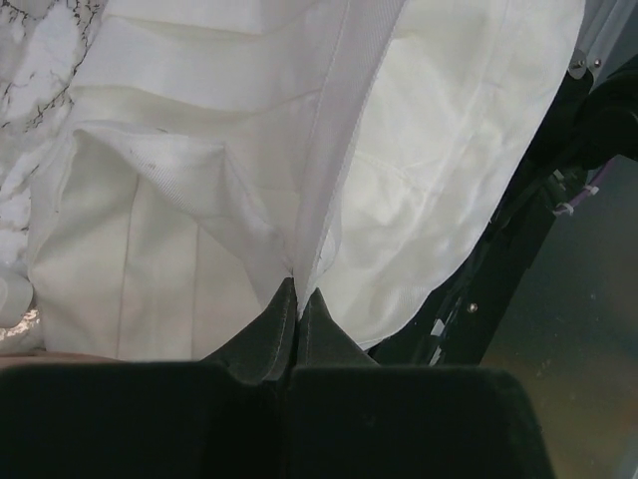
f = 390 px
Question: depth from camera for the point at x=331, y=354
Tell me briefly.
Answer: Roughly 8 cm from the viewpoint.

Question: depth from camera for the point at x=119, y=260
Tell me briefly.
Answer: Roughly 27 cm from the viewpoint.

Question: depth from camera for the point at x=536, y=312
Tell me briefly.
Answer: Roughly 43 cm from the viewpoint.

Question: depth from camera for the point at x=46, y=58
Tell me briefly.
Answer: Roughly 24 cm from the viewpoint.

Question: depth from camera for the point at x=154, y=70
Tell me briefly.
Answer: Roughly 25 cm from the viewpoint.

